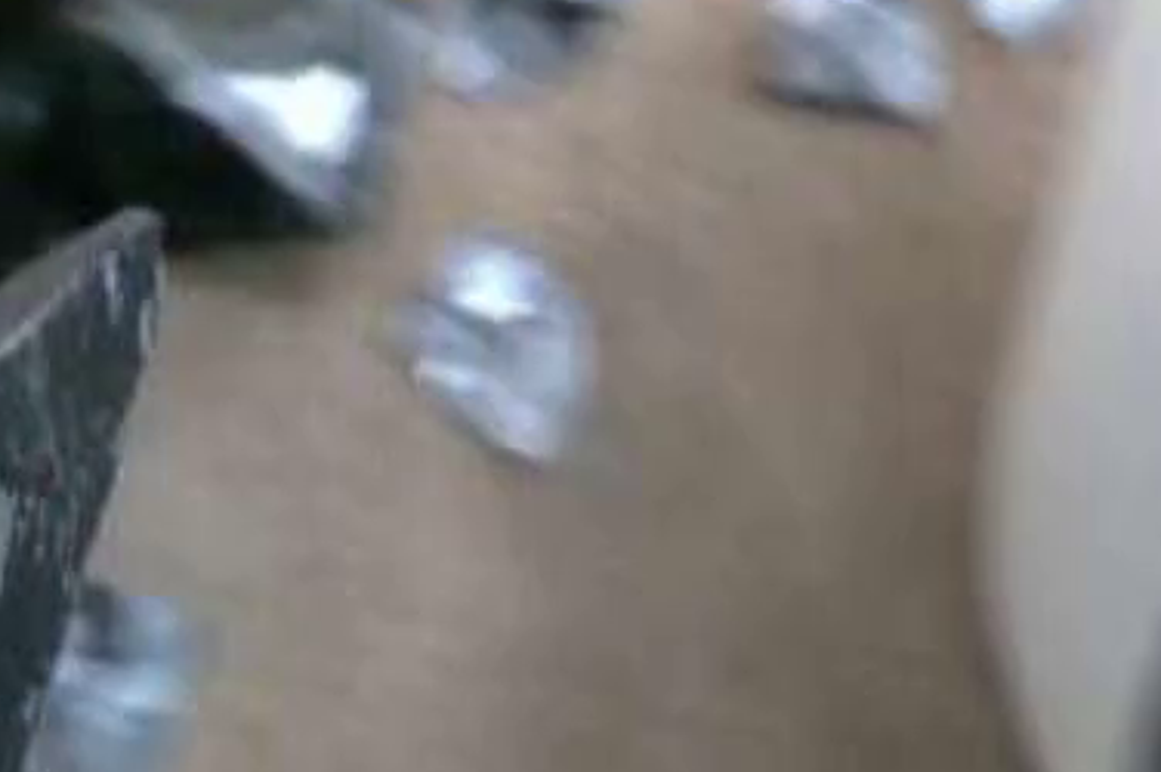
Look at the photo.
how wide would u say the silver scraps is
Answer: It measures about 2.4 in.
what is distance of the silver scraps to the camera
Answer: The silver scraps sits about 19.3 in away.
